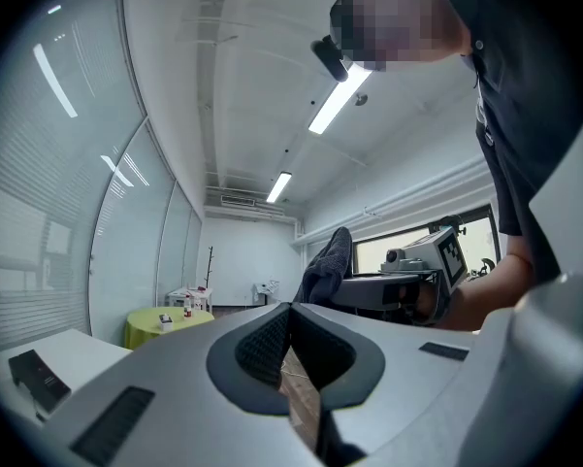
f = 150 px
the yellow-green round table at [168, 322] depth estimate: 0.78 m
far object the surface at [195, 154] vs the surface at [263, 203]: the surface at [263, 203]
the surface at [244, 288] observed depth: 3.63 m
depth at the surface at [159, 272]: 1.42 m
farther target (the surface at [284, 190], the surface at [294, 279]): the surface at [294, 279]
